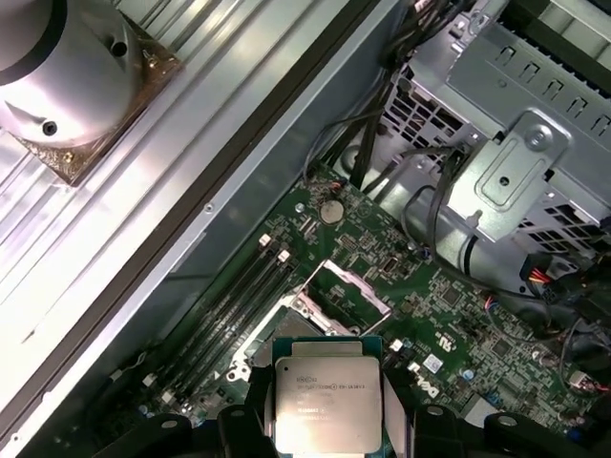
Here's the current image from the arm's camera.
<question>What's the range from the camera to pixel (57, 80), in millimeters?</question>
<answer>288 mm.</answer>
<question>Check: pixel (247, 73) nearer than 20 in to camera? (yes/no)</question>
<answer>Yes.</answer>
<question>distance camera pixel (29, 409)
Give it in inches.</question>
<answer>6.8 in.</answer>
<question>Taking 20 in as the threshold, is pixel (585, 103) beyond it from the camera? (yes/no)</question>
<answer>No.</answer>
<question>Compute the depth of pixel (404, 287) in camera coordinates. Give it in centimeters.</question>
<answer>31.8 cm.</answer>
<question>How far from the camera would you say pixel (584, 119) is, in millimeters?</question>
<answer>242 mm.</answer>
